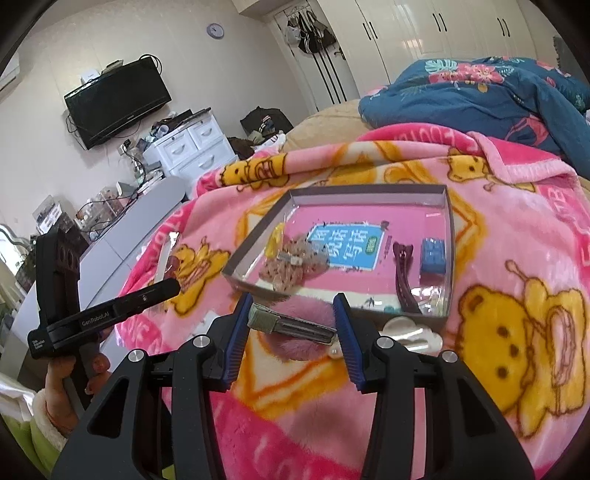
Could you estimate how far point 252,127 is from the camera?
Options: 208 cm | 131 cm | 331 cm
208 cm
Which is farther away in this picture, point 224,98 or point 418,105?
Options: point 224,98 | point 418,105
point 224,98
does point 203,118 sit further than 300 cm away from the lens
Options: No | Yes
No
Distance from point 203,118 to point 418,105?
Options: 243 cm | 147 cm
147 cm
Give me the depth of point 325,226.
Options: 68 cm | 38 cm
38 cm
